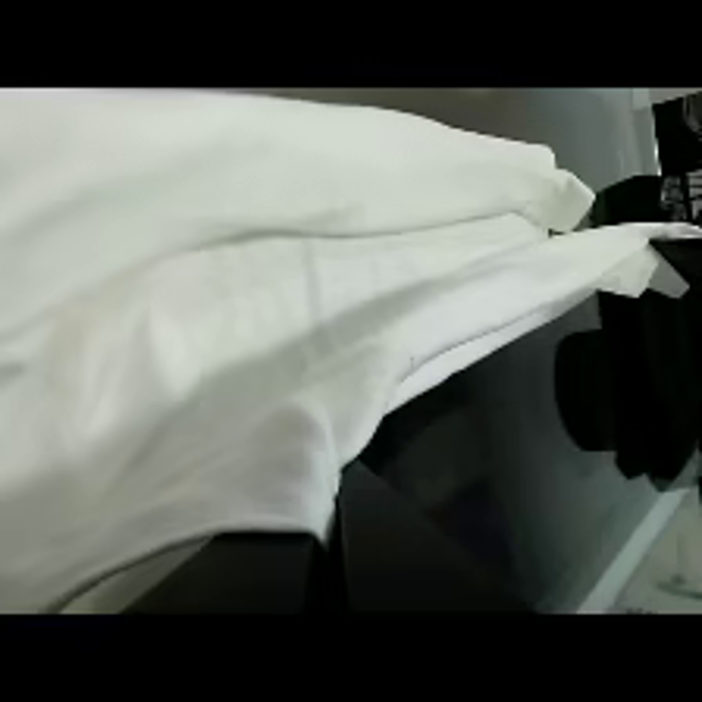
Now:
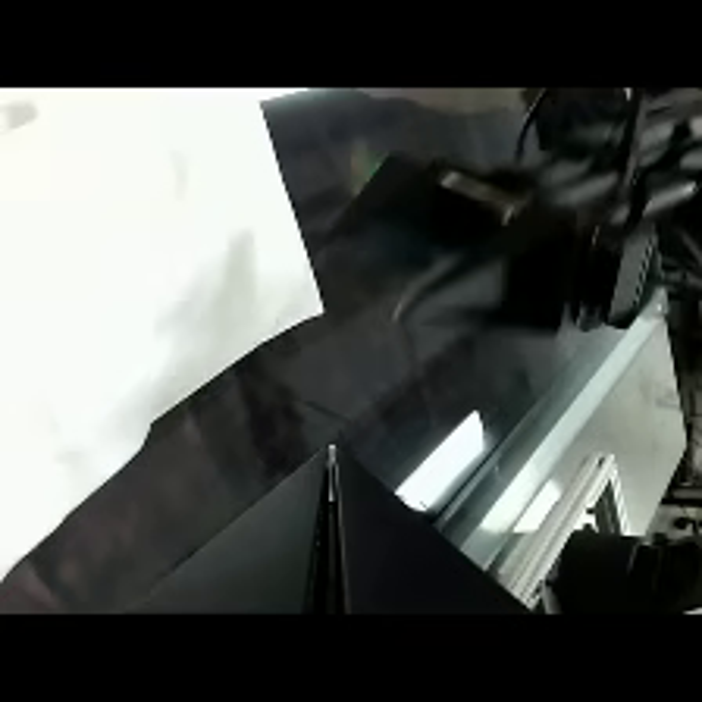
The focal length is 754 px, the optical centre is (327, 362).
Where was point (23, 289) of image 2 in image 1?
[175, 296]
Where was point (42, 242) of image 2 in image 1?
[198, 255]
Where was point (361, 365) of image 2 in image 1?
[447, 455]
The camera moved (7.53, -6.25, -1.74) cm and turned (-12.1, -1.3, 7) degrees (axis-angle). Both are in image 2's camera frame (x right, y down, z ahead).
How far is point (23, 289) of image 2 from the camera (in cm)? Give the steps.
Match in image 1: (175, 296)
Lens distortion: small
With the camera's turn undone = (175, 296) rotated by (12.1, 1.3, -7) degrees = (170, 150)
Parallax in x = 170 - 23 = 147 px
Pixels from centre = 170 - 327 = -157 px
Depth = (focal length * move right - pixels from centre * move ahead) / parallax = (754 * 7.53 - (-157) * (-1.74)) / 147 = (5677.62 - 273.18) / 147 = 5404.44 / 147 = 36.8 cm
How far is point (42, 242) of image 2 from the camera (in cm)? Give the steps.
Match in image 1: (198, 255)
Lens distortion: small
With the camera's turn undone = (198, 255) rotated by (12.1, 1.3, -7) degrees = (187, 103)
Parallax in x = 187 - 42 = 145 px
Pixels from centre = 187 - 327 = -140 px
Depth = (focal length * move right - pixels from centre * move ahead) / parallax = (754 * 7.53 - (-140) * (-1.74)) / 145 = (5677.62 - 243.6) / 145 = 5434.02 / 145 = 37.5 cm
